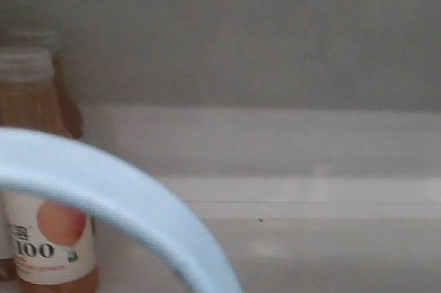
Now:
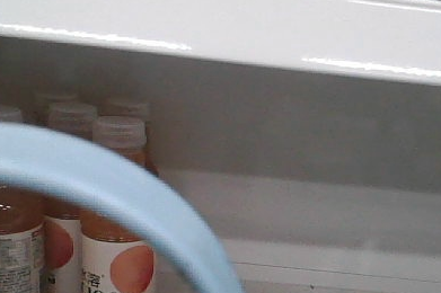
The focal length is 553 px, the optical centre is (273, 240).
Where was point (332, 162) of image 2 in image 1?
[270, 86]
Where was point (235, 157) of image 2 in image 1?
[165, 87]
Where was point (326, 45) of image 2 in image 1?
out of view
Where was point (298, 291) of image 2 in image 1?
[247, 225]
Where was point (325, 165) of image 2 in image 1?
[263, 89]
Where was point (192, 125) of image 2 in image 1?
[114, 55]
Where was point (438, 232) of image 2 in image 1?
[385, 152]
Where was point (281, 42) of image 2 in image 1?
out of view
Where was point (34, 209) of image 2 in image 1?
out of view
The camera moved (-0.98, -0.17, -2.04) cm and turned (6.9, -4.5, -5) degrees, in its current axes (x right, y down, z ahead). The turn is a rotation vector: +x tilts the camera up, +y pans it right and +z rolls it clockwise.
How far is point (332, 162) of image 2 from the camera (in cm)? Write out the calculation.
Same point in image 1: (270, 86)
Lens distortion: small
Corrected for the turn = (270, 86) rotated by (-6.9, 4.5, 5) degrees = (323, 157)
Parallax in x = 323 - 332 = -9 px, too small to triangulate
Depth ≈ 57.2 cm
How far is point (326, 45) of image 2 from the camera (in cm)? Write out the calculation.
Same point in image 1: out of view, so can't triangulate
Depth ≈ 19.8 cm
